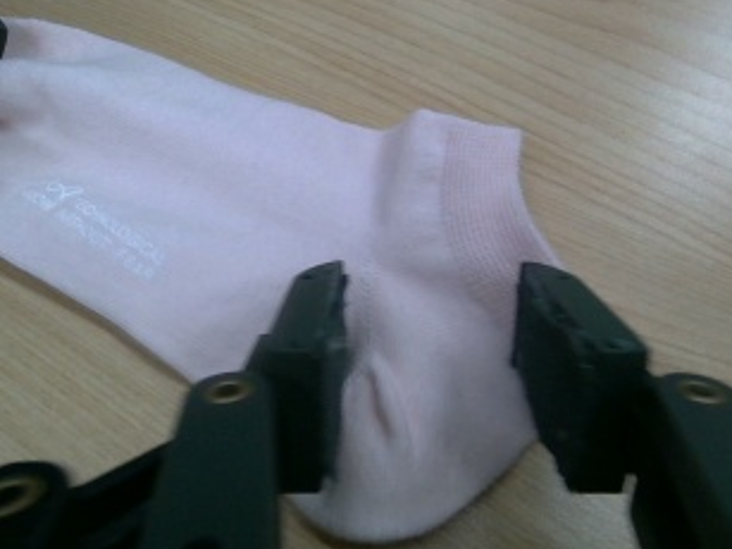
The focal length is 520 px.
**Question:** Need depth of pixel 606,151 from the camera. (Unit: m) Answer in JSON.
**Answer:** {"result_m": 0.137}

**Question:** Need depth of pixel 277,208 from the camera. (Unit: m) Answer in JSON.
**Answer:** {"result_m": 0.112}

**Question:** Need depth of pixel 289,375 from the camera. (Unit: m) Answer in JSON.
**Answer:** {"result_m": 0.071}

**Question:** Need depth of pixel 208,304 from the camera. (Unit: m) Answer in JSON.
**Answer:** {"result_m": 0.099}

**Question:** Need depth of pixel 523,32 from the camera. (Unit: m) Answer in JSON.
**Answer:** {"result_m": 0.163}

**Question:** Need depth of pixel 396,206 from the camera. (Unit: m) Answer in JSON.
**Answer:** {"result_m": 0.106}

